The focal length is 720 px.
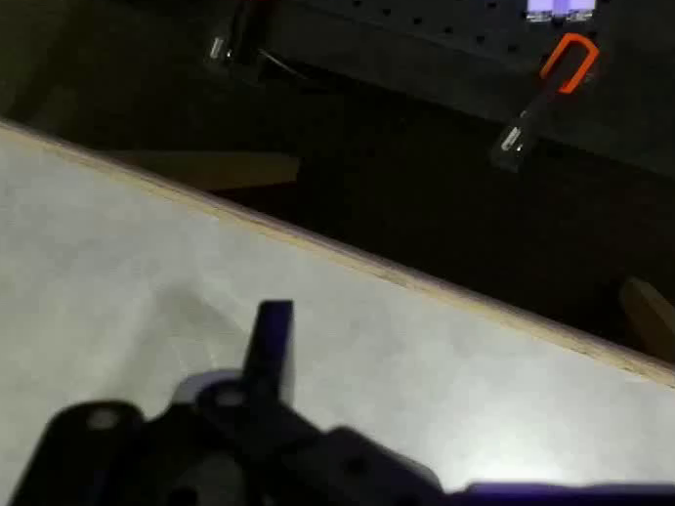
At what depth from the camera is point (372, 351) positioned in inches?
23.06

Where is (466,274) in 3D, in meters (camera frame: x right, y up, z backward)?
(0.242, -0.039, -1.332)

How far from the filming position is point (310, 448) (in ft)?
0.313

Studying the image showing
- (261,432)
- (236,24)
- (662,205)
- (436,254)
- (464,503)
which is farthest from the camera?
(436,254)

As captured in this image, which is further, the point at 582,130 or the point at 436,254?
the point at 436,254

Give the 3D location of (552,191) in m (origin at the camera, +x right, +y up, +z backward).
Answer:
(0.384, 0.109, -1.267)

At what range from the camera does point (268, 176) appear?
1.195 metres

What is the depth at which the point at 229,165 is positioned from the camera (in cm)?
108.2

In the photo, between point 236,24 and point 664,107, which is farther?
point 236,24

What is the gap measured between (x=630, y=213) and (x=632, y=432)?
0.777 meters

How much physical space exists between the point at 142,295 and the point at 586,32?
43.0 cm

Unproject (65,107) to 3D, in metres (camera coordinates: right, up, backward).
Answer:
(-0.584, 0.313, -1.565)

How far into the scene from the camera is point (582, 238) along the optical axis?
4.149 feet

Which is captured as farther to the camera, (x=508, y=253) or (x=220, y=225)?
(x=508, y=253)

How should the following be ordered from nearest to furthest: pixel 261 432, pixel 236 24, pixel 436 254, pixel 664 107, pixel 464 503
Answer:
pixel 464 503 < pixel 261 432 < pixel 664 107 < pixel 236 24 < pixel 436 254

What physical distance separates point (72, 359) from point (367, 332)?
27.9 centimetres

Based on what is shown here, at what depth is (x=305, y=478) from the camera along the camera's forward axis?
3.51 inches

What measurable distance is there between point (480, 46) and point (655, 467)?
14.24 inches

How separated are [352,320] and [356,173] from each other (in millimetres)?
807

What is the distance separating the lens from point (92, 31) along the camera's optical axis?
1523mm

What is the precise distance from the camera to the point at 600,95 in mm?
565

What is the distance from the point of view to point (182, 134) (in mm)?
1488

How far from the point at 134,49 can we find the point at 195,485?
59.53 inches
